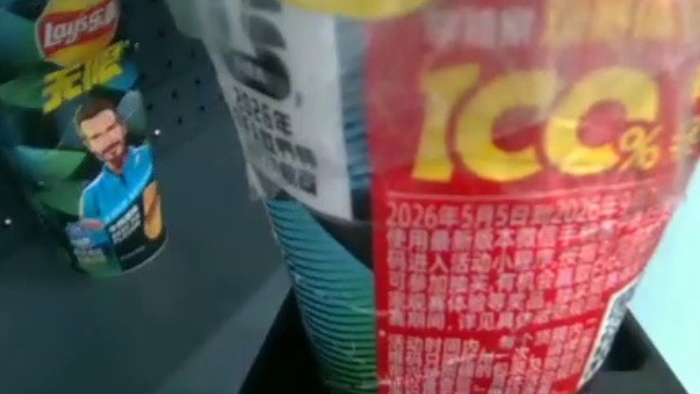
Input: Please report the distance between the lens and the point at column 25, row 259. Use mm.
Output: Roughly 358 mm.
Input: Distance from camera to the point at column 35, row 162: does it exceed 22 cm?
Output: Yes.
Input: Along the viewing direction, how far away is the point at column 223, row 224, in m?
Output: Roughly 0.393 m.
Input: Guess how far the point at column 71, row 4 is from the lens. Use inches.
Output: Roughly 9.2 in.
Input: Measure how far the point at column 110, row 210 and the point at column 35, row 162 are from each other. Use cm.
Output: Roughly 4.6 cm.
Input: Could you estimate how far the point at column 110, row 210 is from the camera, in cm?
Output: Roughly 31.0 cm.
